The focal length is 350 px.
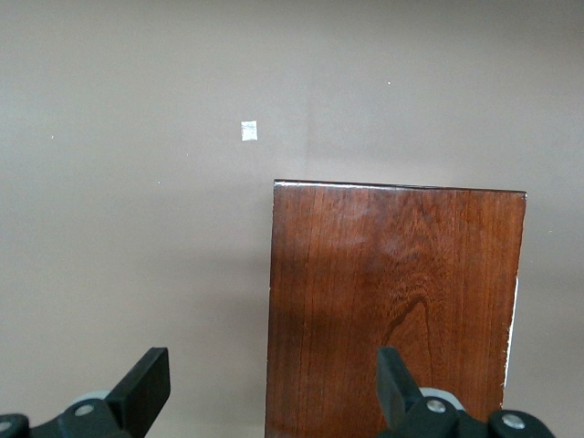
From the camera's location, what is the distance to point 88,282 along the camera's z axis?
58.6 cm

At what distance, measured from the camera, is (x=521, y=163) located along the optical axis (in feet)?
1.83

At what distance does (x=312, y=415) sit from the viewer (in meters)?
0.38

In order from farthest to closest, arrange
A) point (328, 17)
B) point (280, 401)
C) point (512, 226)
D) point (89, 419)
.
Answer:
point (328, 17) > point (280, 401) > point (512, 226) > point (89, 419)

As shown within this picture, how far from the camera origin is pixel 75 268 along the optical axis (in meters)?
0.58

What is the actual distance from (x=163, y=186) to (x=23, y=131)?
24.0cm

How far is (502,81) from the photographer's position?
0.54 meters

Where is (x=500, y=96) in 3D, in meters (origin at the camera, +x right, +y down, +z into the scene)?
(0.320, -0.198, 0.546)

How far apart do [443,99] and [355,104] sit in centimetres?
13.8

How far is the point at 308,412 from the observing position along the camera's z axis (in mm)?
382

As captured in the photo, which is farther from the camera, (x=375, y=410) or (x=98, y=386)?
(x=98, y=386)

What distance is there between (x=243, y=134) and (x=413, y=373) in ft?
1.34

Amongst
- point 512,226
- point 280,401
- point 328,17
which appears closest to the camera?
point 512,226

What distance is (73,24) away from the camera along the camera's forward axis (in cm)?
54.1

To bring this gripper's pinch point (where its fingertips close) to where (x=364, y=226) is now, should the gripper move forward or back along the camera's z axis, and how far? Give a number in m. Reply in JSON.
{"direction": "forward", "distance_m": 0.195}

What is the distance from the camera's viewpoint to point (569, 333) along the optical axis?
585mm

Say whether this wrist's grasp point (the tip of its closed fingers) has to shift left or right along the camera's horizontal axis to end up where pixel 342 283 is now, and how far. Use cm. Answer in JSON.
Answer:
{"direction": "right", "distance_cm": 6.0}

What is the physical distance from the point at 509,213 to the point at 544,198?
27.6cm

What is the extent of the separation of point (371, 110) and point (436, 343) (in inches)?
13.90

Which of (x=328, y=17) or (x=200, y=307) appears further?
(x=200, y=307)

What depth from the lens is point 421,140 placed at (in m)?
0.56

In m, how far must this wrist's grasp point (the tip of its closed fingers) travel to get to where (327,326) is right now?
0.22

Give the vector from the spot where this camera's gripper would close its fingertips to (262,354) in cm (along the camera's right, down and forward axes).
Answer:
(-4.5, 16.0, 43.1)

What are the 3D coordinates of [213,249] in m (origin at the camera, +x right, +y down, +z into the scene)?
(-0.134, 0.043, 0.578)

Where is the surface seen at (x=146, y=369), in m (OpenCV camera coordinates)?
(-0.055, 0.054, 0.130)

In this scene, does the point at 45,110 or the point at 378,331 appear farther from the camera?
the point at 45,110

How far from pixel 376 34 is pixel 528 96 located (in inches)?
10.11
